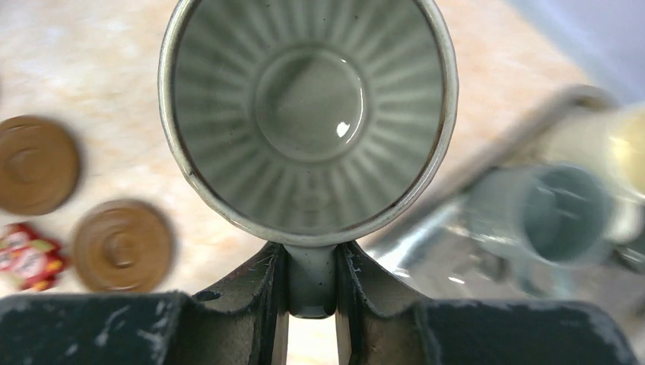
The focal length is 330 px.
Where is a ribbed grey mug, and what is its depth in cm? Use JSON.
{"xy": [307, 85], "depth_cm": 14.0}
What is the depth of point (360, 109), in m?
0.142
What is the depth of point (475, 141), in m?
0.372
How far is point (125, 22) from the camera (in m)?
0.372
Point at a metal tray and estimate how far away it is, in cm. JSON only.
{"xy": [426, 250], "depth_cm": 36.5}
